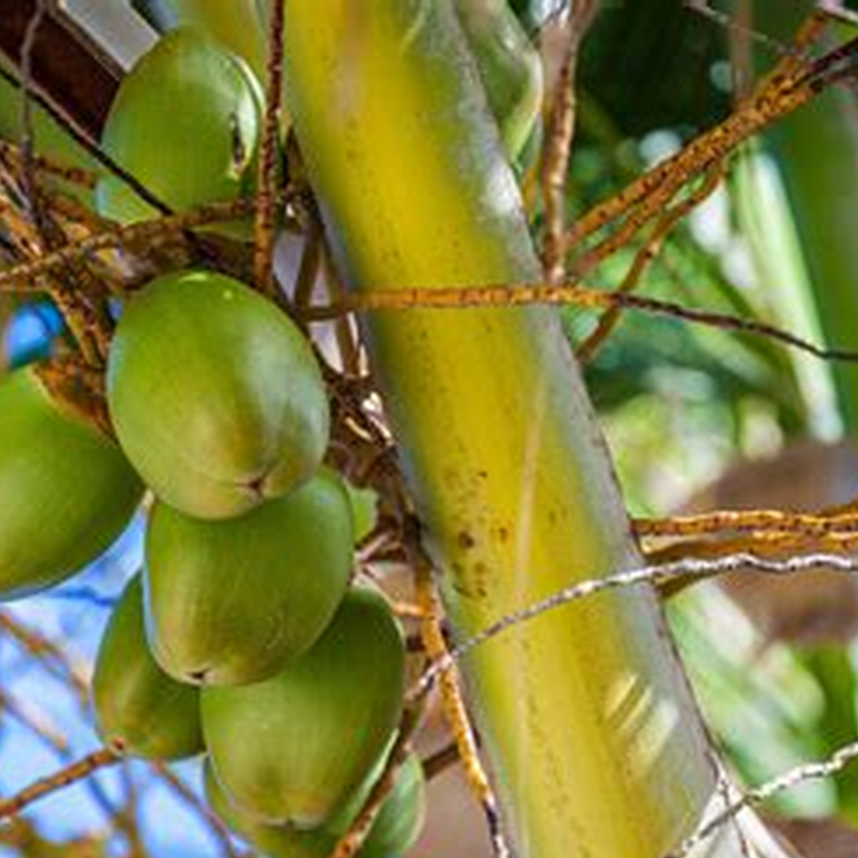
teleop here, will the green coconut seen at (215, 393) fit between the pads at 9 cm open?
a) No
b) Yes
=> a)
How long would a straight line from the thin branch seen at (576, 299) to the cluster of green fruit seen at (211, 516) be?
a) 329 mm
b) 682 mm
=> a)
